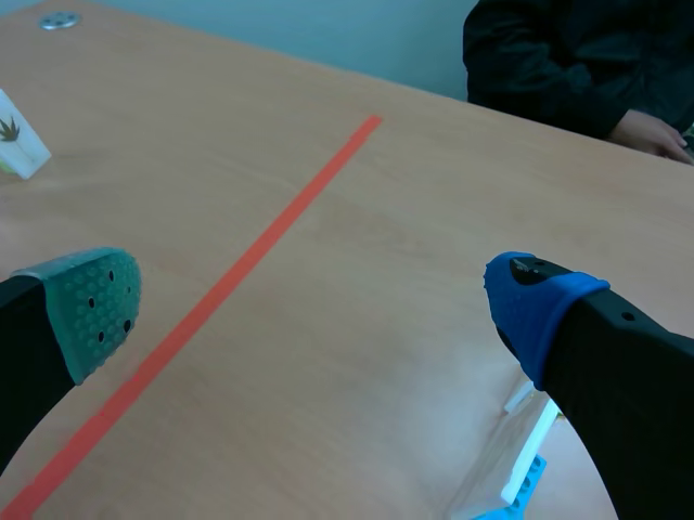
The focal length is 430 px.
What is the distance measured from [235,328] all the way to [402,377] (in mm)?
158

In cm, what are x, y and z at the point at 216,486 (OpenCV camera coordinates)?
(-10.2, 16.9, 31.0)

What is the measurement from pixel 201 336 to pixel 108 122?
1.297 feet

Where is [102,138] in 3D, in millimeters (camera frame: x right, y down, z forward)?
(-343, -164, 573)

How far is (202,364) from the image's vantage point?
1.215 ft

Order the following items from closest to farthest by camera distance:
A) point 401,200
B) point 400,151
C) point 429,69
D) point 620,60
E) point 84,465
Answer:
point 84,465
point 401,200
point 400,151
point 620,60
point 429,69

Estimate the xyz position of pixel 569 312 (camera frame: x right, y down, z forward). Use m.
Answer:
(0.044, 0.011, 0.085)

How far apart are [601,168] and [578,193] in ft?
0.205

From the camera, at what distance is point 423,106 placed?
2.023 feet

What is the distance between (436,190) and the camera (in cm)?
50.7

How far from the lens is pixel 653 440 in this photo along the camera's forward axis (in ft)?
0.215

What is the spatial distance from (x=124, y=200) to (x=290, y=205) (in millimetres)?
198

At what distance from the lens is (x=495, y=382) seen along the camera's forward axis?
357 mm

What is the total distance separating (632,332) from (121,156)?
2.005ft

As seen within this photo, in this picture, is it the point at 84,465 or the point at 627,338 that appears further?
the point at 84,465

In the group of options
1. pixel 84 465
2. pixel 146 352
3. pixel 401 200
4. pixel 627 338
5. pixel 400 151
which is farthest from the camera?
pixel 400 151

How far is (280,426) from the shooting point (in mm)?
338

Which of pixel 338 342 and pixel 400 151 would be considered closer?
pixel 338 342

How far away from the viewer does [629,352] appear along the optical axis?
0.070 metres

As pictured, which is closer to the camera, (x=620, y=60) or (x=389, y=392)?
(x=389, y=392)

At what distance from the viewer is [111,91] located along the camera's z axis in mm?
647

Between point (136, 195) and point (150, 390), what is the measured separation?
0.254m

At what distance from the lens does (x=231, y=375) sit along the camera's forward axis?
365mm
